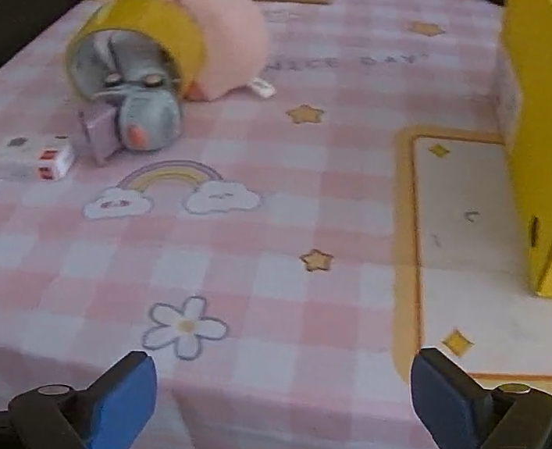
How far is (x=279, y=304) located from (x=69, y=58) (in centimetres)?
23.0

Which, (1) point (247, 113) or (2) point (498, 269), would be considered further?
(1) point (247, 113)

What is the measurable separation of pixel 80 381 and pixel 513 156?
0.285 m

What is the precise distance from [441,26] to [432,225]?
0.298 meters

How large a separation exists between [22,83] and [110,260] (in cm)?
25.1

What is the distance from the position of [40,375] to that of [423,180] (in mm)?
246

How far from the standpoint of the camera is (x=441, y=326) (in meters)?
0.268

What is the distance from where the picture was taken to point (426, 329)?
0.267m

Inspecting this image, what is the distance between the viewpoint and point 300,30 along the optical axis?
522 millimetres

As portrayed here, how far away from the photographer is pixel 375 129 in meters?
0.394

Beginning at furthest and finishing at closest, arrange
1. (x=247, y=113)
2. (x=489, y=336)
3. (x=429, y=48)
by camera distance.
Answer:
(x=429, y=48)
(x=247, y=113)
(x=489, y=336)

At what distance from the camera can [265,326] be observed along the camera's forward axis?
271 millimetres

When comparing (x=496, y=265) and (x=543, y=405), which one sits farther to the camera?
(x=496, y=265)

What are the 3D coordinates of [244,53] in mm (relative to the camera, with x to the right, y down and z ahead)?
(-23, -123, 409)

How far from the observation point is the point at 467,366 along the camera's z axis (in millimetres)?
251

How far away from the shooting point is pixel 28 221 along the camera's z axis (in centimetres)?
33.0

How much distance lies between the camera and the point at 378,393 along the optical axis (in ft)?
0.798

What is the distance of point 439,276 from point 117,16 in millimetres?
261

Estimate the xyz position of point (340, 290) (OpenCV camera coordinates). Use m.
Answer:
(0.032, 0.033, 0.287)

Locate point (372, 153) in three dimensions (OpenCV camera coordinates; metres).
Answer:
(0.062, -0.046, 0.373)

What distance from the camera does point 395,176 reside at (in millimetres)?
355

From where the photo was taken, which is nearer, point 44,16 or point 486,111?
point 486,111

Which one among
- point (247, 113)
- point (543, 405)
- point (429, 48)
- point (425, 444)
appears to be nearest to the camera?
point (543, 405)
